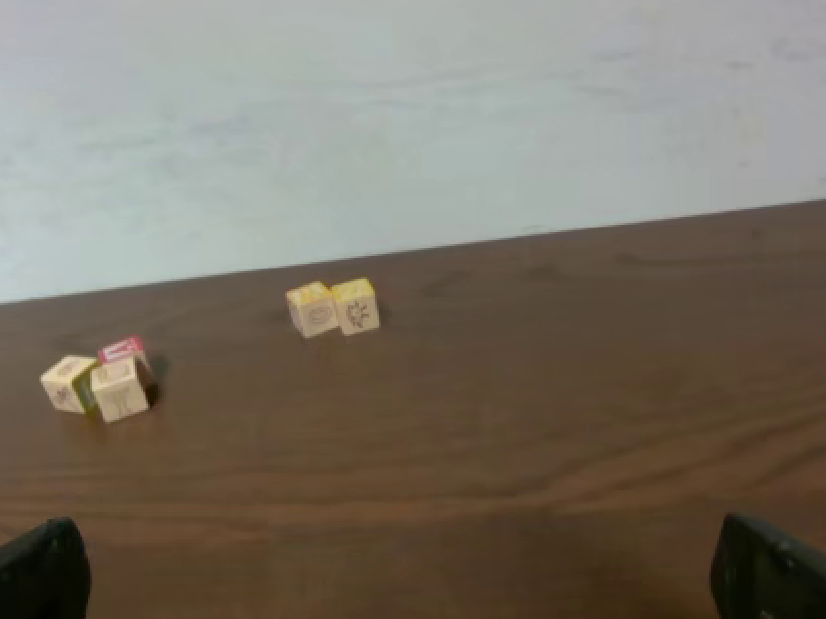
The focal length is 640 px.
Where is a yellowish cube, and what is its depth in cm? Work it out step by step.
Pixel: (350, 293)
Edges: (351, 282), (361, 330)
Apparent size = sqrt((361 - 351)^2 + (330 - 282)^2) = 49 px
True size ≈ 3.7 cm
Depth = focal length * true size / apparent size = 640 * 3.7 / 49 = 48.3 cm
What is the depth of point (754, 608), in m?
0.085
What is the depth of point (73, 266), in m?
0.627
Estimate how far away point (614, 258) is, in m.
0.526
